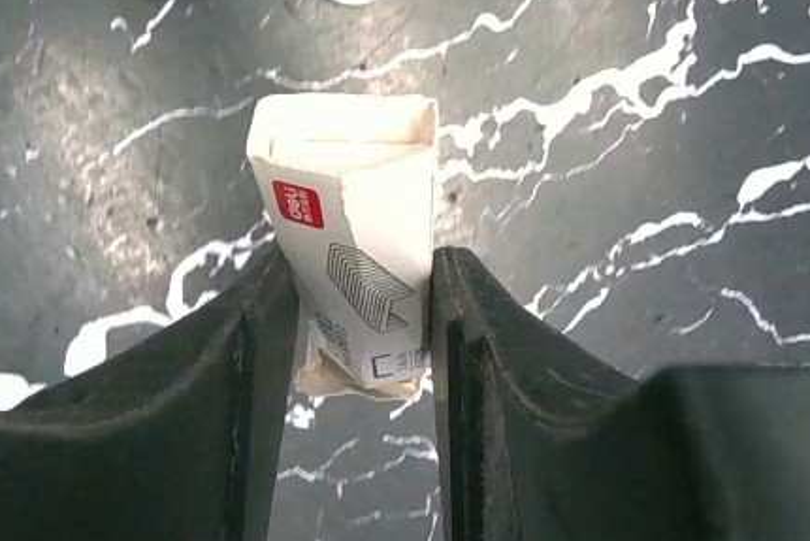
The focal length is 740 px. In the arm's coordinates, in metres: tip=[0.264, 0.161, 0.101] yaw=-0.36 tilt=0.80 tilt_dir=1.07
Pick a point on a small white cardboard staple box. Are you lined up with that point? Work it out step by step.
Small white cardboard staple box: pixel (340, 161)
Going straight down, the gripper lands at: (366, 260)
Gap right in the image ~ -0.008 m
Gap up in the image ~ 0.022 m
Image right, in the arm's axes = (cos(yaw), sin(yaw)) = (cos(-0.36), sin(-0.36)) = (0.936, -0.352)
Image up, in the arm's axes = (-sin(yaw), cos(yaw)) = (0.352, 0.936)
Move = gap right * image right + gap up * image up = -0.008 * (0.936, -0.352) + 0.022 * (0.352, 0.936) = (0.000, 0.023) m
Goal = tip + move = (0.264, 0.161) + (0.000, 0.023) = (0.264, 0.184) m
Length of the move = sqrt(0.000**2 + 0.023**2) = 0.023 m
Lined up (within 0.02 m)? 0.023 >= 0.02, so no
